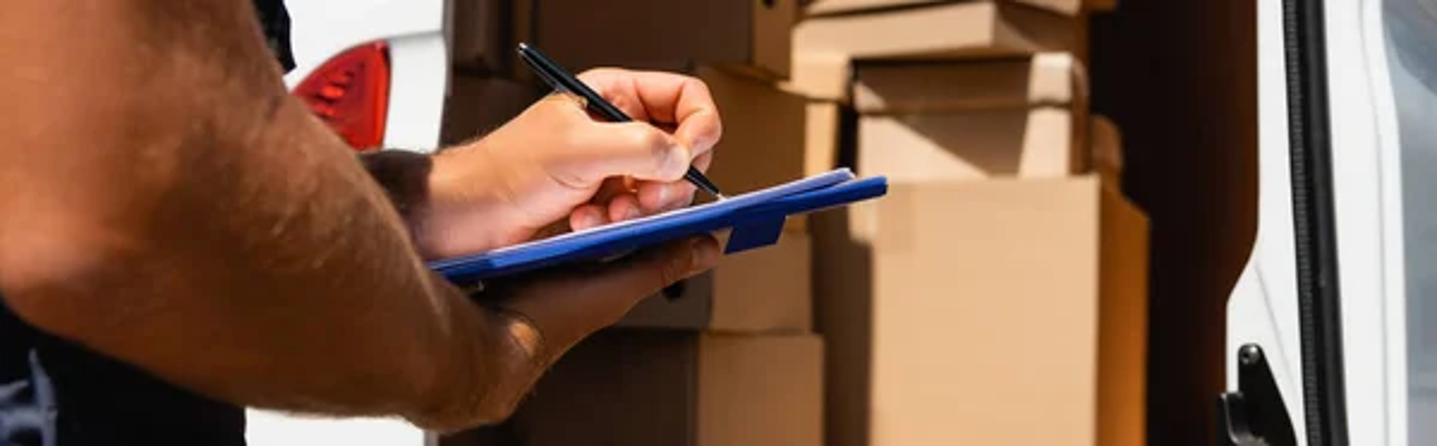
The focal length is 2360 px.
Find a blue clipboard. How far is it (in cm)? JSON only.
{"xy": [674, 226], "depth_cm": 130.9}
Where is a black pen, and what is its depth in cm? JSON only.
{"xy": [595, 101], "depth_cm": 144.6}
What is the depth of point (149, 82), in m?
1.046
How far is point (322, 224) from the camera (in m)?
1.108
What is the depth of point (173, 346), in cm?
108.4
